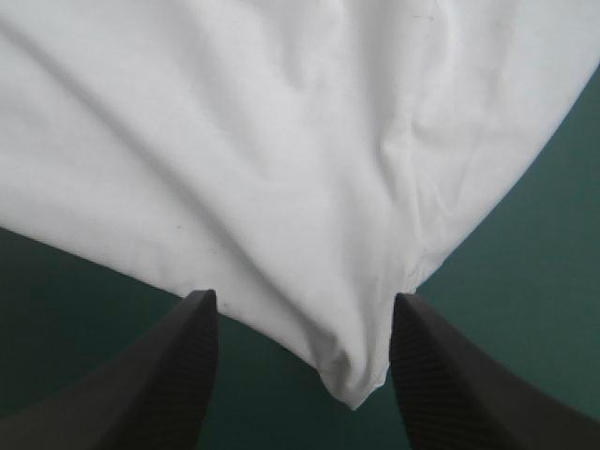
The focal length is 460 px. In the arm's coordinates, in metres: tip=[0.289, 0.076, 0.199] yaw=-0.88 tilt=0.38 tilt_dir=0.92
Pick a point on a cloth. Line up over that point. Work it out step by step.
Cloth: pixel (292, 157)
Going straight down, the gripper lands at: (319, 270)
Gap right in the picture ≈ -0.015 m
Gap up in the picture ≈ 0.057 m
Picture right, in the arm's axes = (cos(yaw), sin(yaw)) = (cos(-0.88), sin(-0.88)) = (0.637, -0.771)
Picture up, in the arm's axes = (-sin(yaw), cos(yaw)) = (0.771, 0.637)
Move = gap right * picture right + gap up * picture up = -0.015 * (0.637, -0.771) + 0.057 * (0.771, 0.637) = (0.034, 0.048) m
New position = tip + move = (0.289, 0.076) + (0.034, 0.048) = (0.323, 0.124) m
Length of the move = sqrt(0.034^2 + 0.048^2) = 0.059 m
Lined up before the move (within 0.02 m)? 0.059 >= 0.02, so no
